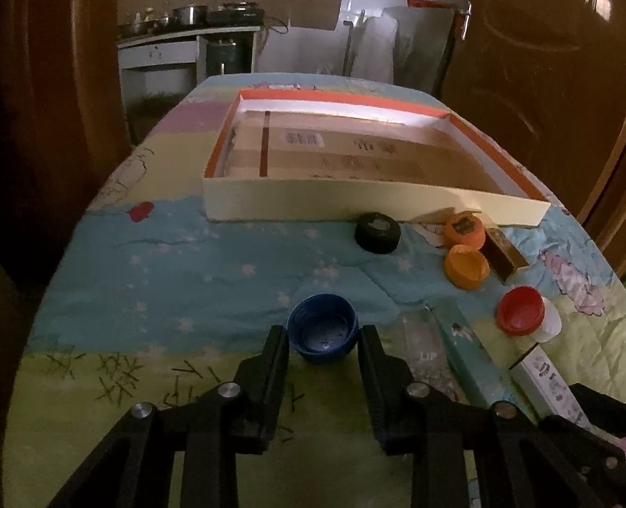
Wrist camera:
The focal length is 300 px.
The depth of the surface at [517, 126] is 0.629 m.
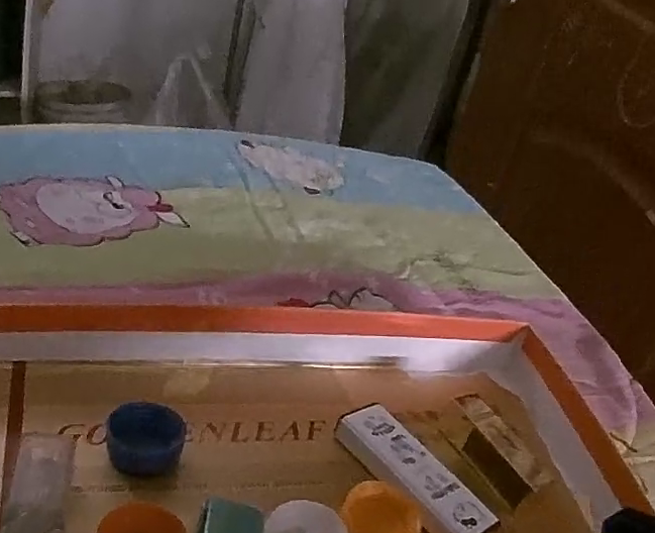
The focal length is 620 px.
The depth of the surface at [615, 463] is 0.259 m.
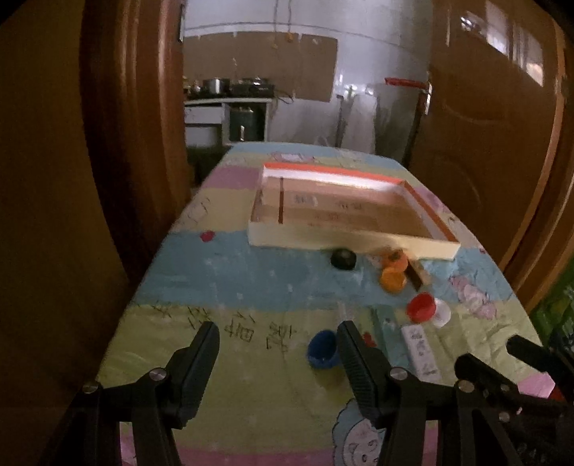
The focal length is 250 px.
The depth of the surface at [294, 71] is 1.839 m.
